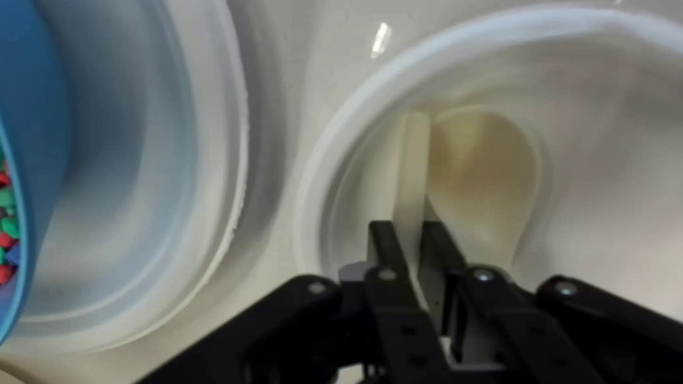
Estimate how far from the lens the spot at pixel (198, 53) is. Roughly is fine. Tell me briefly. Maybe 14 cm.
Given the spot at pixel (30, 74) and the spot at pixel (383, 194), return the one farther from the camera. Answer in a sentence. The spot at pixel (383, 194) is farther.
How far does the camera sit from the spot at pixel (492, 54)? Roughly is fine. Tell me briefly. 14 cm.
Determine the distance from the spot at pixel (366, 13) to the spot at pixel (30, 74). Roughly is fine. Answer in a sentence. They're about 9 cm apart.
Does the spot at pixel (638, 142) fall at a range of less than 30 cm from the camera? Yes.
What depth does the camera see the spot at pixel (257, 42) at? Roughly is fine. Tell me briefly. Close to 15 cm.
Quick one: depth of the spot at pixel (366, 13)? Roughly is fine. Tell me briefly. Maybe 15 cm.
